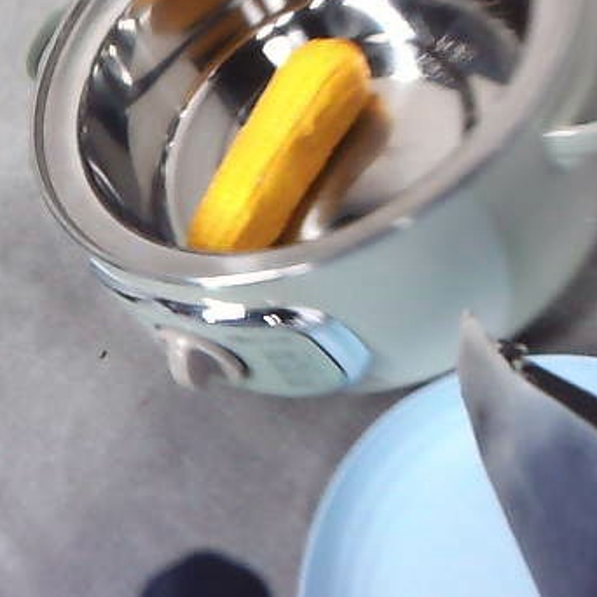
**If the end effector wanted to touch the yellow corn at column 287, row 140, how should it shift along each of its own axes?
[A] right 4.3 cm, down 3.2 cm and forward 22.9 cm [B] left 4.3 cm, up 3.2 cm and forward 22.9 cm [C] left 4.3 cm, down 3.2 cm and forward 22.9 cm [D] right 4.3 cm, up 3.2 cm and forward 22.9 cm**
A

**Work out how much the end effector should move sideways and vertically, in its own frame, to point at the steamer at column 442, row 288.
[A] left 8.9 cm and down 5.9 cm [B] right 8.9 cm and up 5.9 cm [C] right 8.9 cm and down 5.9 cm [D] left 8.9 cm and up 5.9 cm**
C

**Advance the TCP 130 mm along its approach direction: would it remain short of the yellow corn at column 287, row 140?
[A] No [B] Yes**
B

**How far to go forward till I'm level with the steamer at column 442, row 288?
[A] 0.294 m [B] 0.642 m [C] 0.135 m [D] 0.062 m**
C

